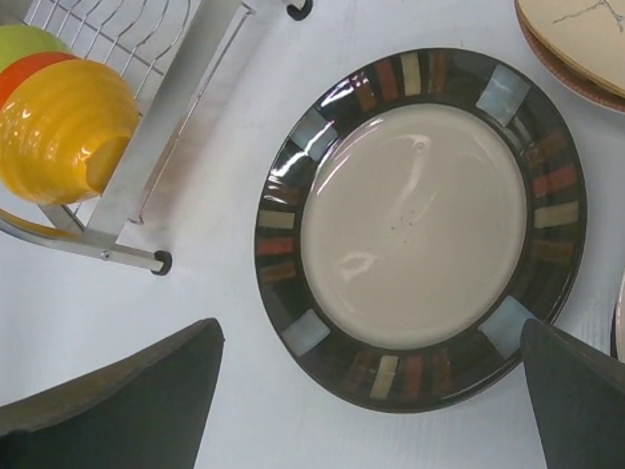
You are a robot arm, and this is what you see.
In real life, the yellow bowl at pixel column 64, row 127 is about 0.118 meters long.
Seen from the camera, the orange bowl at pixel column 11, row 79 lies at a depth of 0.393 meters.
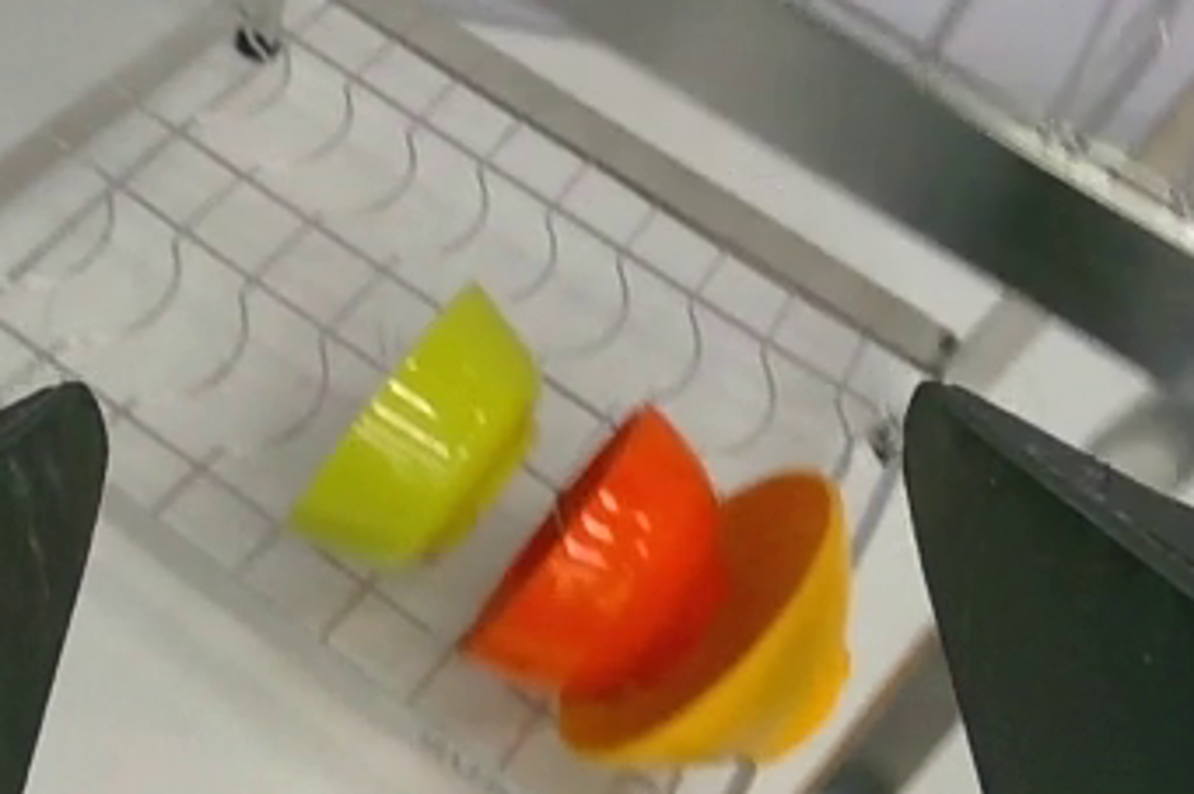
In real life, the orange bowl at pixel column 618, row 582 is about 0.087 meters long.
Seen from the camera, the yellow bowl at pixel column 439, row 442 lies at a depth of 0.448 meters.
